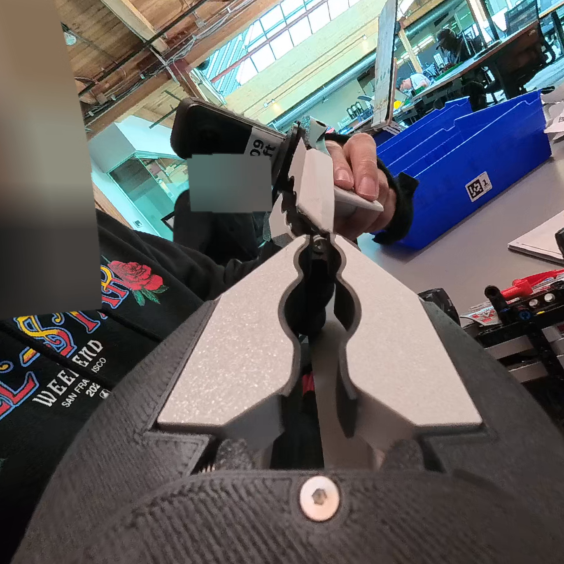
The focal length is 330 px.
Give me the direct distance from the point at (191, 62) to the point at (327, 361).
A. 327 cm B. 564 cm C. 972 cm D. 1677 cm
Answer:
B.
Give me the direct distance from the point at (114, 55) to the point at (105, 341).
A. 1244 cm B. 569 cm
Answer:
B.
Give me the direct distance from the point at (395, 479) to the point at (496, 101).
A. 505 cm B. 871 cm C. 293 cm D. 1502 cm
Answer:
A.
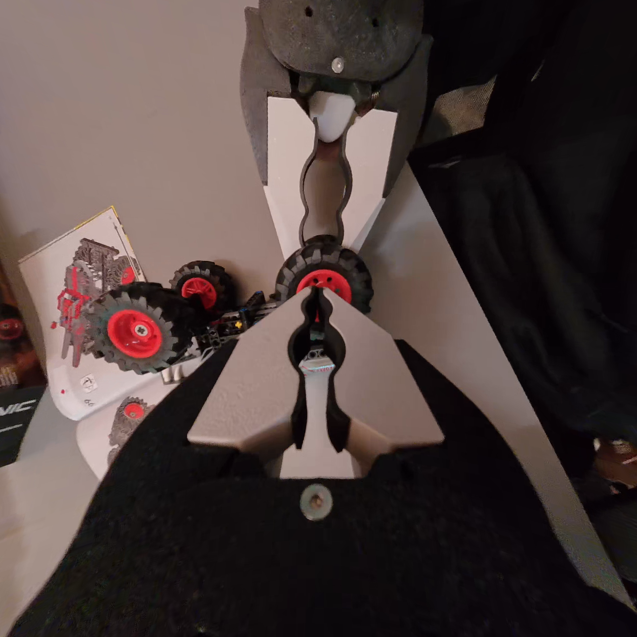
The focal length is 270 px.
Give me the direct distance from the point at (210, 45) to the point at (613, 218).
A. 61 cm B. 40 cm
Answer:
B.
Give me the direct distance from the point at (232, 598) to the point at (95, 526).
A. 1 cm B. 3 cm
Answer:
B.
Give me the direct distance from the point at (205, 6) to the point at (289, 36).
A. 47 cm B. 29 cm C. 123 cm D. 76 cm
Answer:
B.
